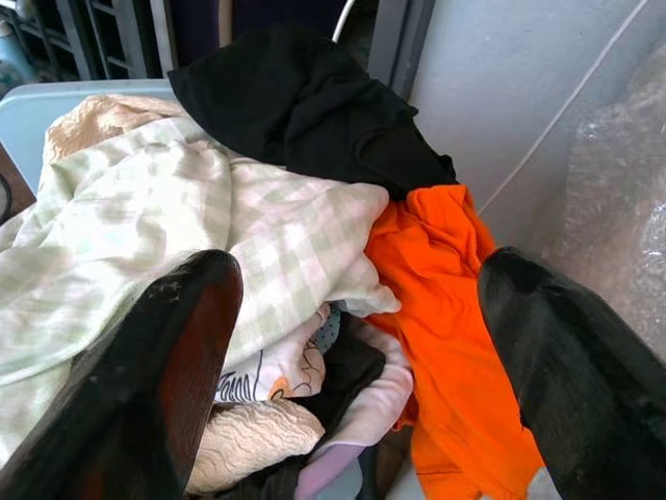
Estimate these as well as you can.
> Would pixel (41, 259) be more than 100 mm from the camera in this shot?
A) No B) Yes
B
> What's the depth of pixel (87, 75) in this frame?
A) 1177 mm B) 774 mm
A
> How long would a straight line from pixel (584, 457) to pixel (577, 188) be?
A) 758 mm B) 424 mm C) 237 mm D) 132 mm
C
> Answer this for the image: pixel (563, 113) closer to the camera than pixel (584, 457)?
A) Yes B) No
B
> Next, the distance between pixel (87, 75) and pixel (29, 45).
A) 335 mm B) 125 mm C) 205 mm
C
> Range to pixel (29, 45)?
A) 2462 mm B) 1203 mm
B
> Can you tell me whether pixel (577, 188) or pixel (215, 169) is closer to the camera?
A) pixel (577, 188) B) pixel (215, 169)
A
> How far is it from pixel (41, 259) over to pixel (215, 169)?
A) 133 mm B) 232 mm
A
